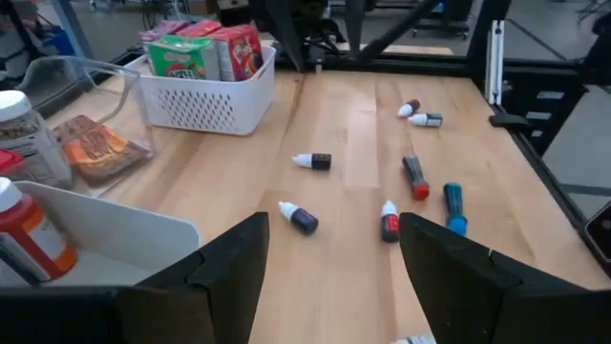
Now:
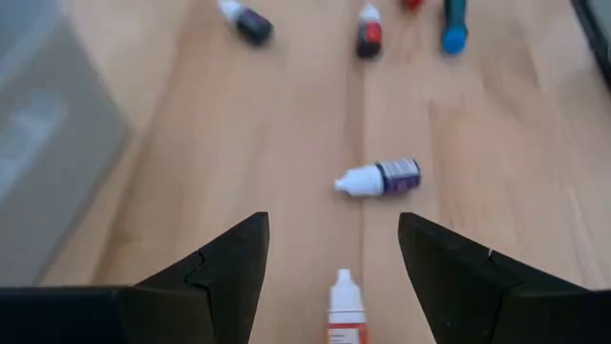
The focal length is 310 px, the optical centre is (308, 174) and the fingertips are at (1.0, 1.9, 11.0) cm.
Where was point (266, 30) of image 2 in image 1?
[313, 224]
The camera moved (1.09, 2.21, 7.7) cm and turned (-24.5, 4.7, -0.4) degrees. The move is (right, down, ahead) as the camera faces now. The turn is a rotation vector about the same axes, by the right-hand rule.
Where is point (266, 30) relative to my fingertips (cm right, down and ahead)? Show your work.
In image 1: (313, 224)
Lens distortion: small
With the camera's turn undone = (313, 224) rotated by (24.5, -4.7, 0.4) degrees = (287, 89)
Disparity in y = 89 − 30 = 59 px
Pixels from centre = 89 − 174 = -85 px
Depth = (focal length × move down − pixels from centre × move ahead) ÷ disparity = (310 × 2.21 − (-85) × 7.7) ÷ 59 = (685.1 − (-654.5)) ÷ 59 = 1339.6 ÷ 59 = 22.7 cm
Right of the camera ≈ -3.0 cm
Down from the camera ≈ -10.7 cm
Offset = (right, down, depth) − fingertips = (-3.0, -10.7, 22.7) − (1.0, 1.9, 11.0) = (-4.0, -12.6, 11.7) cm
Between the fingers? no
